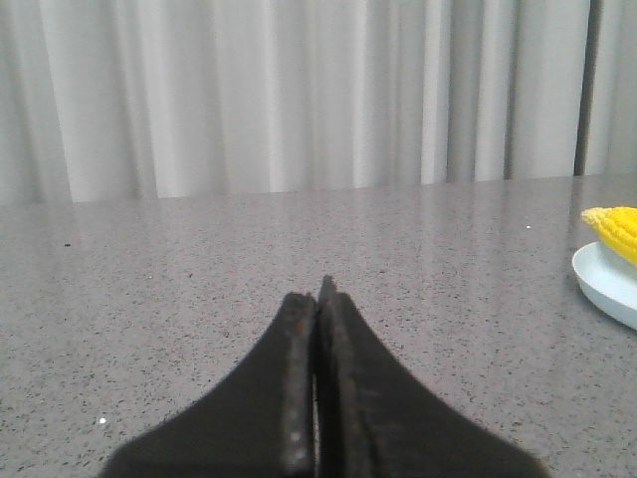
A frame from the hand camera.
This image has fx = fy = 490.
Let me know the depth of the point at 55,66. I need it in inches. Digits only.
26.8

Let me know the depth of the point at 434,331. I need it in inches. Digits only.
13.3

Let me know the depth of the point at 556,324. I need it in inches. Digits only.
13.4

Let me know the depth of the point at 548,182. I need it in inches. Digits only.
29.3

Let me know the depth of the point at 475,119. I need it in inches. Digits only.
30.0

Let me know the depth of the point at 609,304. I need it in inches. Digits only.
13.1

